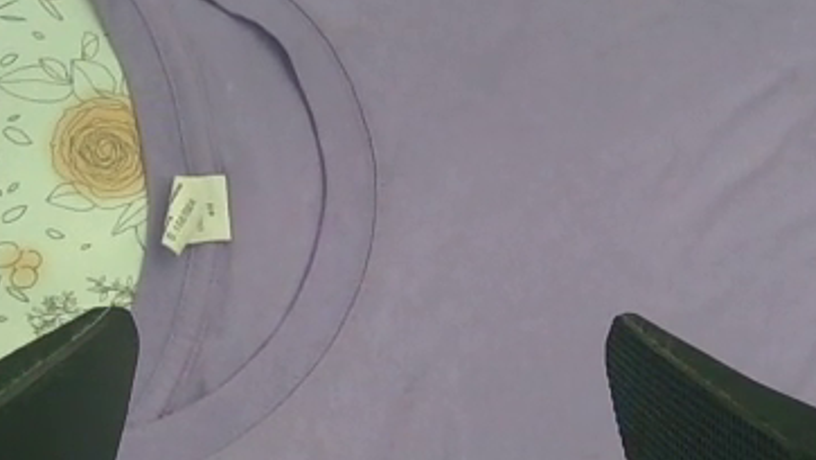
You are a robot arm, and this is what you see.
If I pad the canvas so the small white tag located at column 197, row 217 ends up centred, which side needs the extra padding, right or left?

left

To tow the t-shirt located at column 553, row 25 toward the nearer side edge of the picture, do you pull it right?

yes

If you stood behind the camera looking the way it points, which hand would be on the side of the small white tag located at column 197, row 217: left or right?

left

